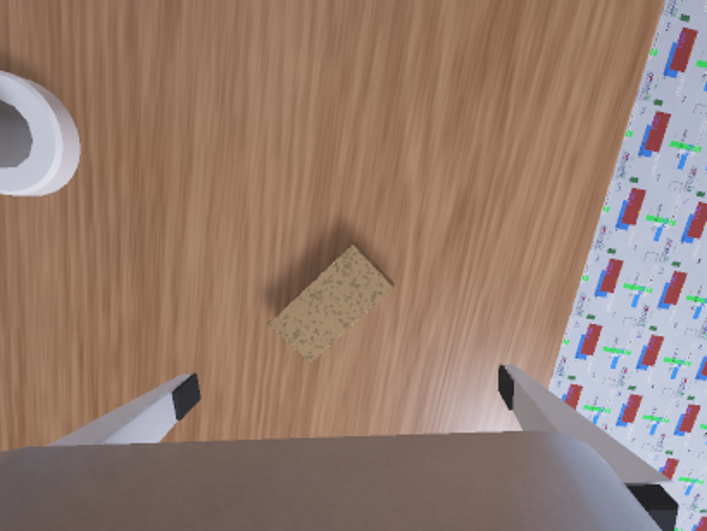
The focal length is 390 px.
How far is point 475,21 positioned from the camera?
1.017 feet

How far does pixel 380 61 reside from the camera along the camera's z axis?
1.055ft

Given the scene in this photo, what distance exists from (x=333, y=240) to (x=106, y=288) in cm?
20.6

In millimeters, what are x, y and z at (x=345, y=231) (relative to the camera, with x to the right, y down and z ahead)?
(-4, -26, 344)

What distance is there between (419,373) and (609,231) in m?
0.824

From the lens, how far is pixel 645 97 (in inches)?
33.77

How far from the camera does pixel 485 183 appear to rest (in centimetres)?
32.6

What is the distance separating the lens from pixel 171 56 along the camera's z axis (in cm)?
33.8

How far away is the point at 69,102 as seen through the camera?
13.83 inches

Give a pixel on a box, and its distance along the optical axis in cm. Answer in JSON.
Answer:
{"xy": [331, 302], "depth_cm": 33.0}

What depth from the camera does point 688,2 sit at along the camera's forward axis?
2.702ft

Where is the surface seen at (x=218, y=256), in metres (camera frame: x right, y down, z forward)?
(-0.114, -0.005, 0.358)

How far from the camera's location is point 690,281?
2.953 ft
